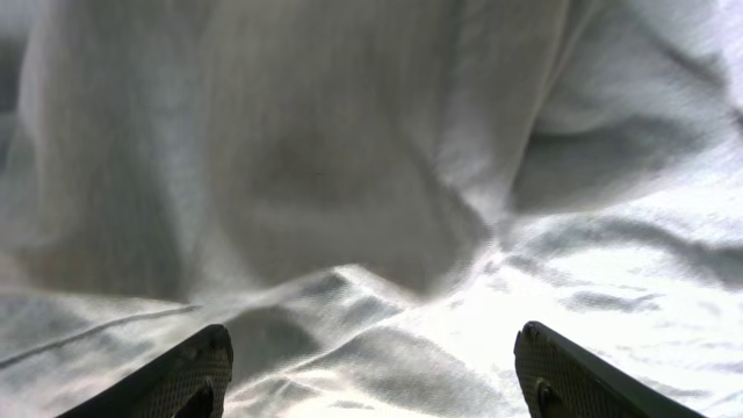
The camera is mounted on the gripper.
Looking down the gripper's axis, the fingertips are behind the cloth near (x=367, y=179) by 28 mm.
To aim directly at the cloth near (x=367, y=179), the end effector must shift, in its own camera frame, up.
